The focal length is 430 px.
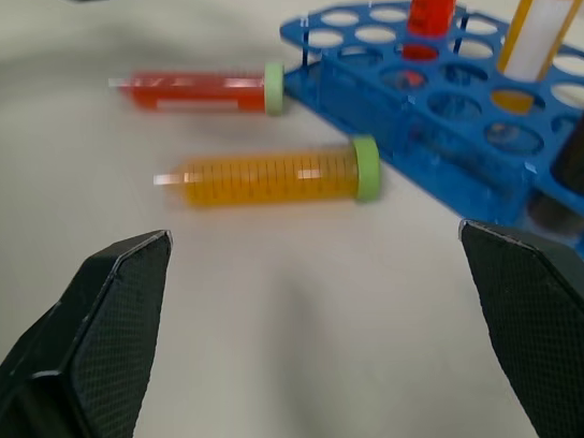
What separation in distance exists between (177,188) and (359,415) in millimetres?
137

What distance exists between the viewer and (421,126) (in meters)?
0.24

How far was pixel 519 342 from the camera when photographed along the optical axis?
78 mm

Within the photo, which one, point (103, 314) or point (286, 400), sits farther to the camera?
point (286, 400)

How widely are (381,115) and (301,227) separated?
0.09 meters

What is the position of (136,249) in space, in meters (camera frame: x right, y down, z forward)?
(-0.029, 0.006, 0.078)

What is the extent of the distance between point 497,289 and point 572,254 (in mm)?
16

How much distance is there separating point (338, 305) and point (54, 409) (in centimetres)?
14.5

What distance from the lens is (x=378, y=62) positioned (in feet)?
0.88

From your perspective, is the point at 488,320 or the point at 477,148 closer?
the point at 488,320

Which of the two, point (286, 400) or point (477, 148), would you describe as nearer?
point (286, 400)

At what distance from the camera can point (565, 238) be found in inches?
8.29

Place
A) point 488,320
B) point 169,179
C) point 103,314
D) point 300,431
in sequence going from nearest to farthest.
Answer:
point 103,314
point 488,320
point 300,431
point 169,179

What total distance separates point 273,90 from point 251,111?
0.069 feet

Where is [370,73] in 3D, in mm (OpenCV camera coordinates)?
(48, -88, 257)

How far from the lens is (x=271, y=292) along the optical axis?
193mm

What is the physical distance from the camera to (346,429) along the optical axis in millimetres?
153

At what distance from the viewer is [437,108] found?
0.796 ft

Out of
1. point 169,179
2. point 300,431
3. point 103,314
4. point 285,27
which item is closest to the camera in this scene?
point 103,314

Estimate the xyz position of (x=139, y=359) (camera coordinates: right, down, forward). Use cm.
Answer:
(-2.8, 2.6, 7.7)

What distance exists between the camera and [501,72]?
0.26m

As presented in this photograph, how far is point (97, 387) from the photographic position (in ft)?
0.20

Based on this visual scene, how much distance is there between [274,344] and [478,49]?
0.850 feet
